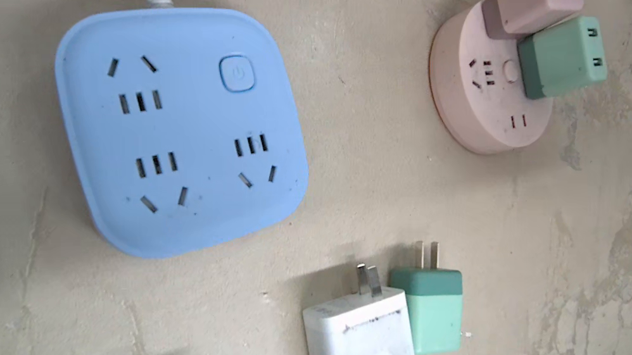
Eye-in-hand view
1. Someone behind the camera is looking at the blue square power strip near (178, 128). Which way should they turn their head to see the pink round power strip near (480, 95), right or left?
right
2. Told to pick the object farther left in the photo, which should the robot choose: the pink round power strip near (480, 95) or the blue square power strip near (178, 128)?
the blue square power strip
